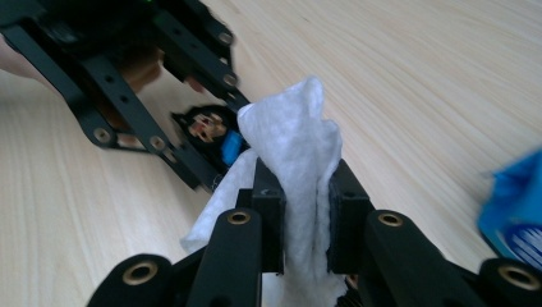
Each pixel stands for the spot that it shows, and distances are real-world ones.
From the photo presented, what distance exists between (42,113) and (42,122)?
1.1 cm

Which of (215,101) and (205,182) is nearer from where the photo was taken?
(205,182)

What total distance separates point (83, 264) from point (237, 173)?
0.13 meters

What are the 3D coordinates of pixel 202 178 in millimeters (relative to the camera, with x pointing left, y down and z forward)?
(33, 12, 136)

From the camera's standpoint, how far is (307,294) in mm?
88

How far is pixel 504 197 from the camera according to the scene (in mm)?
154

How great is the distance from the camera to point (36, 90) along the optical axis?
0.819 feet

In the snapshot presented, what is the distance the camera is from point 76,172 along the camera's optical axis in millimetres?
200

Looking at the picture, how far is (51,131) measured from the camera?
0.729 ft

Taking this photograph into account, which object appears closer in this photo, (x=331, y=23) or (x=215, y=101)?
(x=215, y=101)

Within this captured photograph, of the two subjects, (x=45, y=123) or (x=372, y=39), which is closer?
(x=45, y=123)

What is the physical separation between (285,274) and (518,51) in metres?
0.33

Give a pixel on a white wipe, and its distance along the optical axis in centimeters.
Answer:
[290, 136], 8.6 centimeters

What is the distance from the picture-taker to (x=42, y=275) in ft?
0.52

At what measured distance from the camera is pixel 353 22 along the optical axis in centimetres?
30.6

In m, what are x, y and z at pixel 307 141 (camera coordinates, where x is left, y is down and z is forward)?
(-0.011, -0.004, 0.086)

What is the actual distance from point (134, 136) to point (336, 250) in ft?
0.33

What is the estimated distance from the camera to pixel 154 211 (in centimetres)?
18.2
